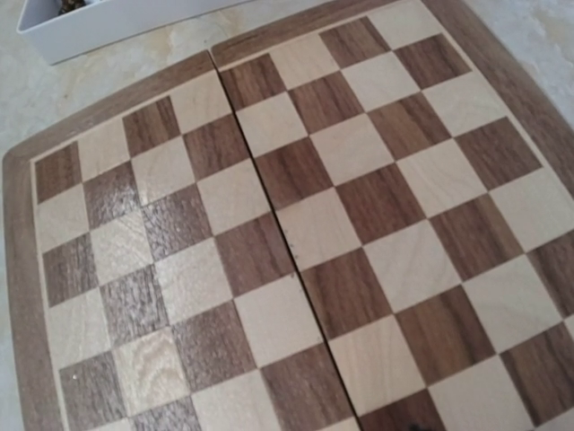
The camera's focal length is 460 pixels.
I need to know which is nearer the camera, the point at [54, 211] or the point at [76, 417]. the point at [76, 417]
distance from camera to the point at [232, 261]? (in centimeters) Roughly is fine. about 20 centimetres
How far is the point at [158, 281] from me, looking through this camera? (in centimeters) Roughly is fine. about 20 centimetres
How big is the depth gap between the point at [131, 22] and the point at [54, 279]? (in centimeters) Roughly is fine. about 9 centimetres
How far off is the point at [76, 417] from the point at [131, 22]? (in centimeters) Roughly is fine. about 25 centimetres
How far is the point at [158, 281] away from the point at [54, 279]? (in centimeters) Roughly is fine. about 6 centimetres
